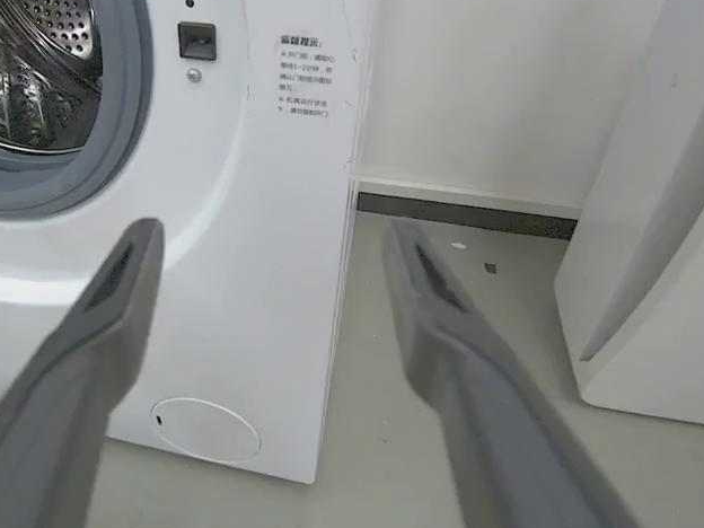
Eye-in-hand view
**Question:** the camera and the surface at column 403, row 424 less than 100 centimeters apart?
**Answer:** yes

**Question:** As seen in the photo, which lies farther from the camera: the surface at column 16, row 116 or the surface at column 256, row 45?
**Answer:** the surface at column 16, row 116

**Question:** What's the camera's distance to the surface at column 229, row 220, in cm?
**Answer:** 37.2 centimeters

